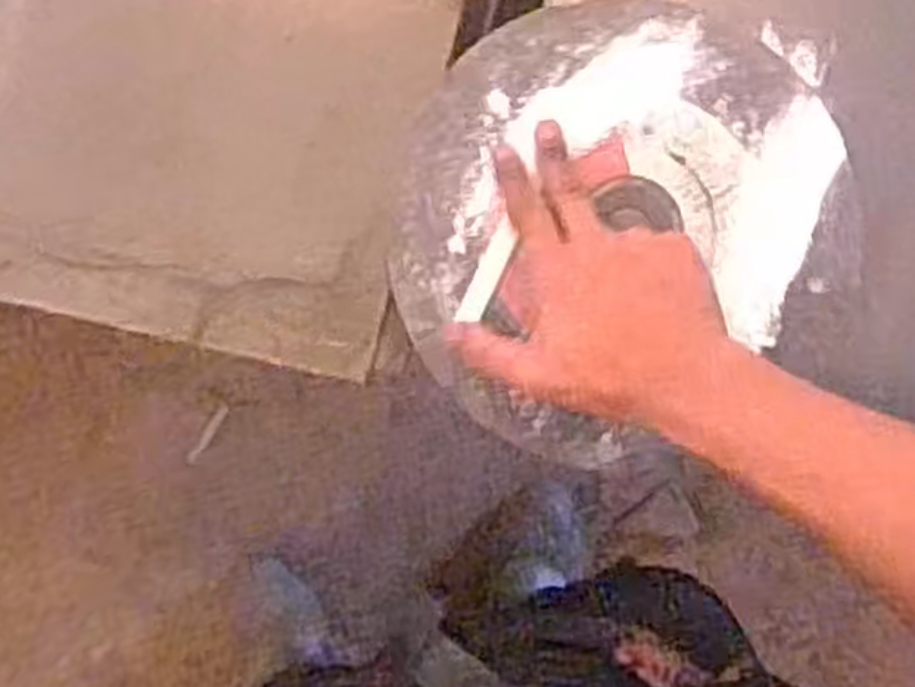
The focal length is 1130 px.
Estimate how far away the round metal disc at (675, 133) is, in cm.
61.8
